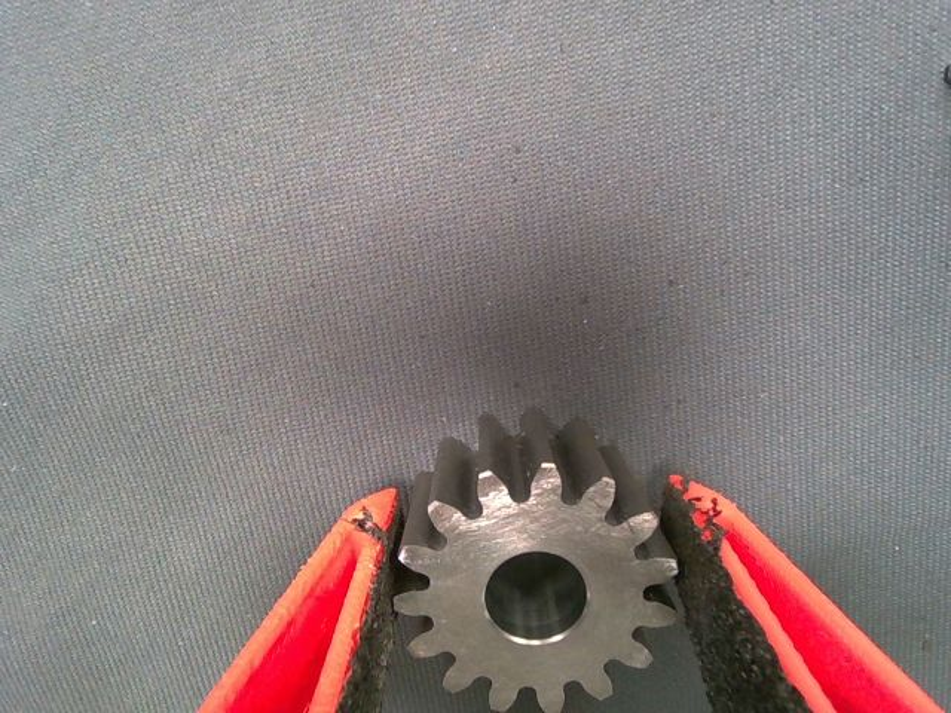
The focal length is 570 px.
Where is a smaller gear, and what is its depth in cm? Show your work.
Pixel: (534, 587)
Edge pixels: (400, 553), (674, 569)
Size in pixels = √((674 − 400)² + (569 − 553)²) = 274 px
Real size ≈ 3.8 cm
Distance = focal length × real size ÷ size in pixels = 570 × 3.8 ÷ 274 = 7.9 cm
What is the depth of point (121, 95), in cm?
9.1
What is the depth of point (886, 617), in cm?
11.5
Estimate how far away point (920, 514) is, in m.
0.111
